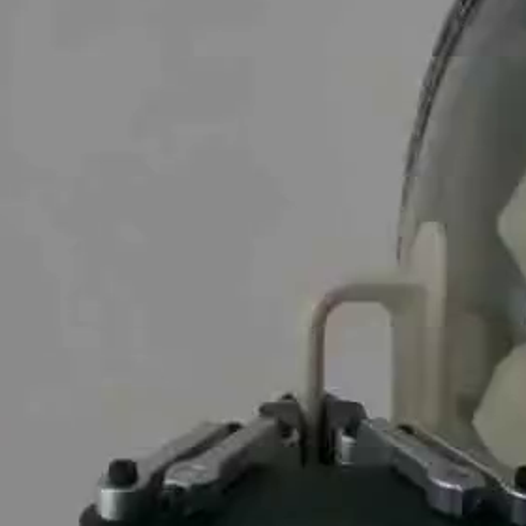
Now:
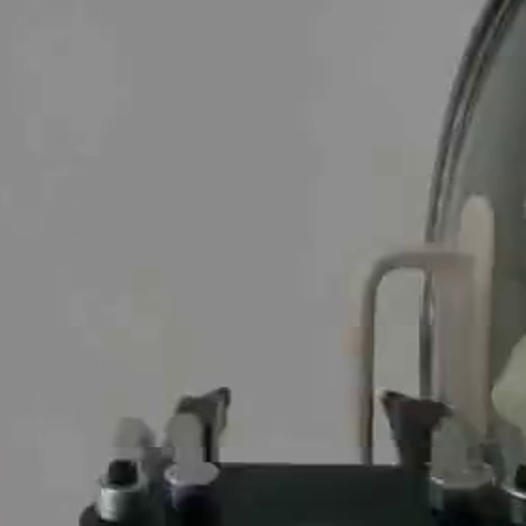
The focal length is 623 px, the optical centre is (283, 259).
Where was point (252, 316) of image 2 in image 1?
[223, 342]
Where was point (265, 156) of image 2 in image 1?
[230, 177]
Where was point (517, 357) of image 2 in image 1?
[499, 378]
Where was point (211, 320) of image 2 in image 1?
[180, 348]
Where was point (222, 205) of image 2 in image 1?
[187, 229]
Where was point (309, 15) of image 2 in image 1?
[268, 31]
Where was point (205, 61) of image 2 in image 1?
[163, 81]
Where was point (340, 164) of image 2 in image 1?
[307, 181]
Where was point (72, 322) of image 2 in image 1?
[35, 357]
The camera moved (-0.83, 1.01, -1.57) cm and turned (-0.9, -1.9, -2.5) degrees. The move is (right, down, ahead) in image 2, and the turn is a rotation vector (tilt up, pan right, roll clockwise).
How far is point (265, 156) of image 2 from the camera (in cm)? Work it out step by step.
Match in image 1: (230, 177)
Lens distortion: small
Without the rotation = (230, 177) rotated by (0.9, 1.9, 2.5) degrees = (254, 165)
Disparity in x = 254 - 265 = -11 px
Pixels from centre = 254 - 283 = -29 px
Depth = (focal length × move right - pixels from centre × move ahead) / disparity = (623 × (-0.83) - (-29) × (-1.57)) / (-11) = (-517.09 - 45.53) / (-11) = -562.62 / (-11) = 51.1 cm
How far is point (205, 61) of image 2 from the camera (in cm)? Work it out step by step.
Match in image 1: (163, 81)
Lens distortion: small
Without the rotation = (163, 81) rotated by (0.9, 1.9, 2.5) degrees = (192, 67)
Disparity in x = 192 - 205 = -13 px
Pixels from centre = 192 - 283 = -91 px
Depth = (focal length × move right - pixels from centre × move ahead) / disparity = (623 × (-0.83) - (-91) × (-1.57)) / (-13) = (-517.09 - 142.87) / (-13) = -659.96 / (-13) = 50.8 cm
